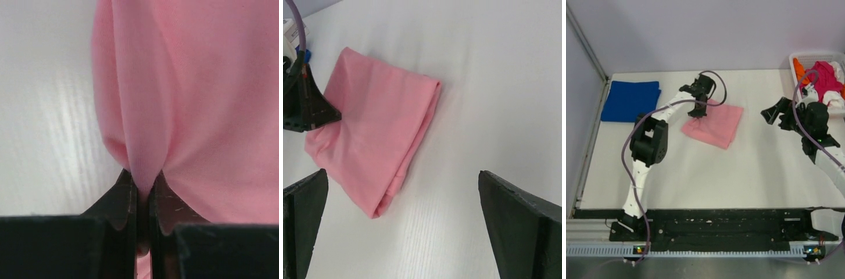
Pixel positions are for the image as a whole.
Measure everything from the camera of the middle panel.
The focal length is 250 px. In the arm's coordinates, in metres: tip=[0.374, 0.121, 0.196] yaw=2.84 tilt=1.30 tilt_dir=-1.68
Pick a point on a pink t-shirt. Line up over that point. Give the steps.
Pink t-shirt: pixel (372, 134)
Going straight down, the gripper lands at: (491, 206)
Offset right in the image ≈ -0.175 m
Offset up in the image ≈ 0.124 m
Image right, in the arm's axes = (cos(yaw), sin(yaw)) = (cos(2.84), sin(2.84)) = (-0.955, 0.297)
Image up, in the arm's axes = (-sin(yaw), cos(yaw)) = (-0.297, -0.955)
Move = offset right × image right + offset up × image up = -0.175 × (-0.955, 0.297) + 0.124 × (-0.297, -0.955) = (0.130, -0.170) m
New position = tip + move = (0.374, 0.121) + (0.130, -0.170) = (0.504, -0.049) m
Length of the move = √(0.130² + (-0.170)²) = 0.214 m
Already lined up (within 0.02 m)? 0.214 ≥ 0.02, so no
